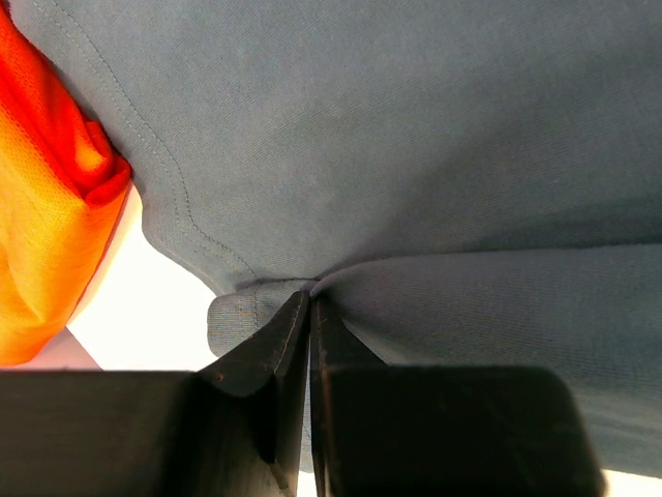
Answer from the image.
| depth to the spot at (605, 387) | 90 mm |
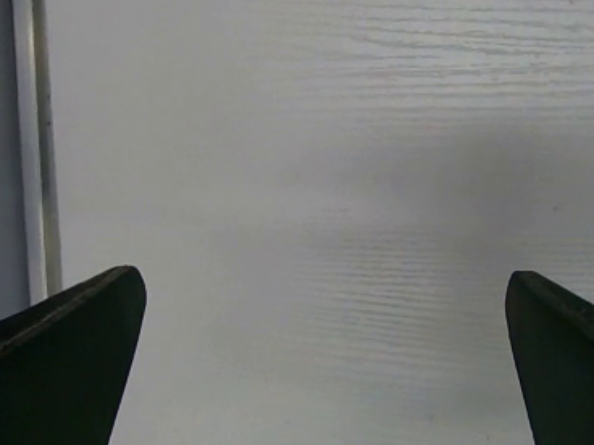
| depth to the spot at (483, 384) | 262 mm |
